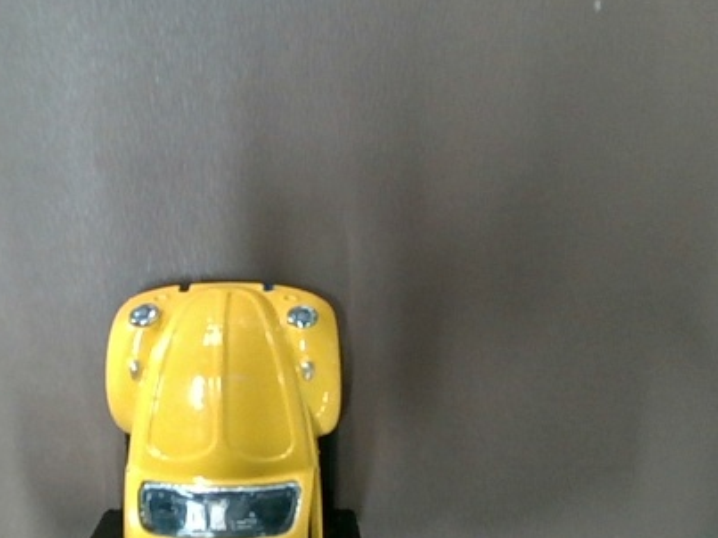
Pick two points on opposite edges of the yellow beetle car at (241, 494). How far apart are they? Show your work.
Actual size ≈ 3.6 cm
Opposite edges: (125, 494), (321, 494)
Size in the image = 321 − 125 = 196 px
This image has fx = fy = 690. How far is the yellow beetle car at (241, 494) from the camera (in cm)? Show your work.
Depth = focal length × actual size / size in the image = 690 × 3.6 / 196 = 12.7 cm
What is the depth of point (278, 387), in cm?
12.8
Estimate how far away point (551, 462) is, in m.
0.154
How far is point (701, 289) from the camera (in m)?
0.147
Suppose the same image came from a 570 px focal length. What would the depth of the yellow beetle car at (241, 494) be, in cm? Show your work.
Depth = focal length × actual size / size in the image = 570 × 3.6 / 196 = 10.5 cm
